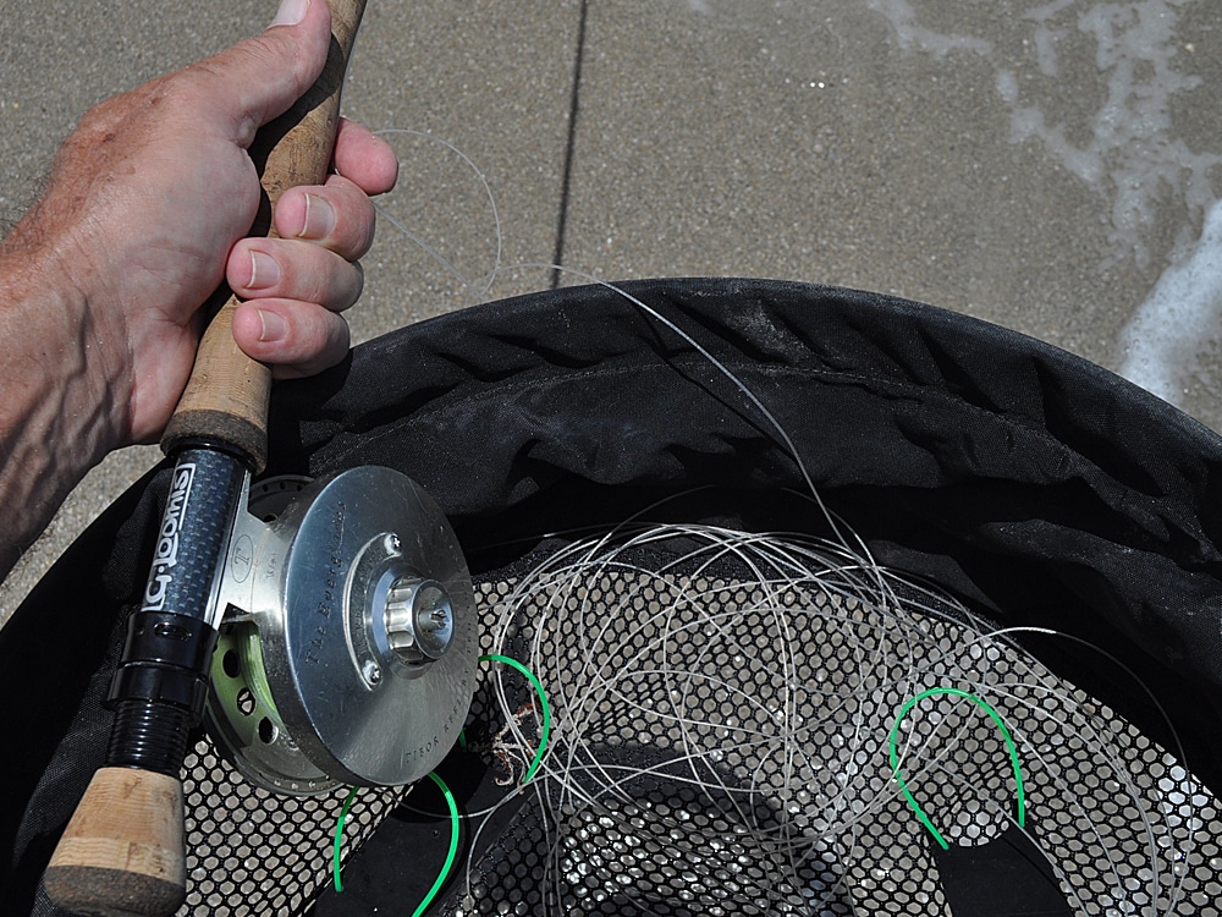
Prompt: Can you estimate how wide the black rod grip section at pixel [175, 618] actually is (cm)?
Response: About 2.2 centimeters, judging by the image.

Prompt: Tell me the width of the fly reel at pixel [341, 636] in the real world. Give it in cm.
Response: 10.5 centimeters, roughly.

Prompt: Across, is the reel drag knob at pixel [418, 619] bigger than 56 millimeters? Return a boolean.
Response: false

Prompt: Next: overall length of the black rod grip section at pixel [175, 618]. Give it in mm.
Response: I'd put the black rod grip section at pixel [175, 618] at 92 millimeters.

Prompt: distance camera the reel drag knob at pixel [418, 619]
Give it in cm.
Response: Somewhere near 53.0 centimeters.

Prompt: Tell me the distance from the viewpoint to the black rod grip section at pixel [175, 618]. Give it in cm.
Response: About 46.4 centimeters from the camera.

